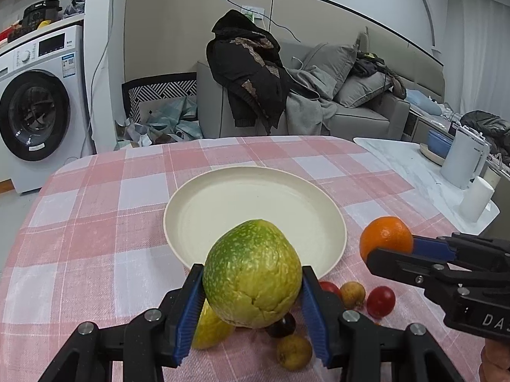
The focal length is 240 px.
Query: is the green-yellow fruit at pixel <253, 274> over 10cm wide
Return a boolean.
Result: False
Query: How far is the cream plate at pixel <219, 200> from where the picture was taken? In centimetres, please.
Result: 29.0cm.
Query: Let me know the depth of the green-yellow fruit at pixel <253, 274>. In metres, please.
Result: 0.090m.
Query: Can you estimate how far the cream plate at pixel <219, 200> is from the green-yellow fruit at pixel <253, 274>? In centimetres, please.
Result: 20.7cm.
